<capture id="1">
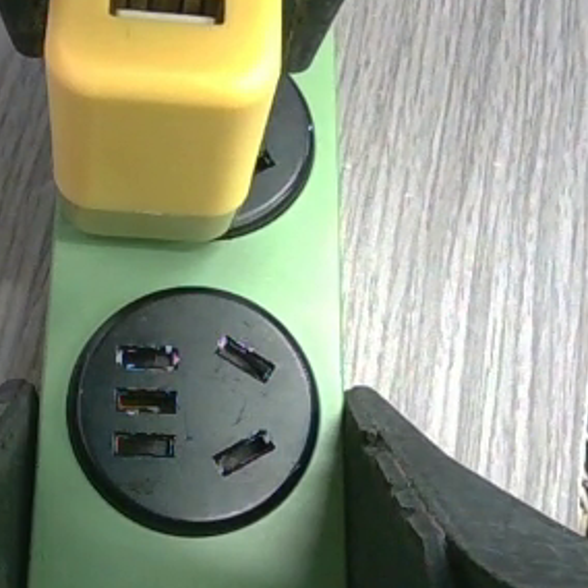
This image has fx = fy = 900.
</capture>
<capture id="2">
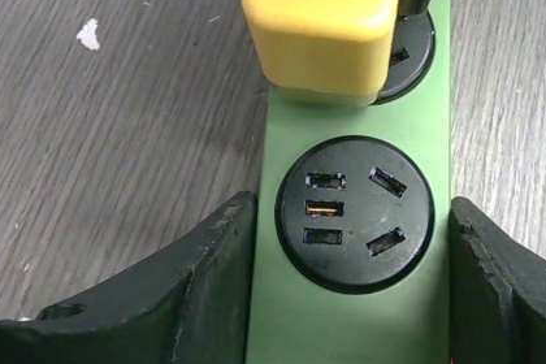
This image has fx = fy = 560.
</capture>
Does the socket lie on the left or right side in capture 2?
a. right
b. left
a
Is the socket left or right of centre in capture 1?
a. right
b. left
b
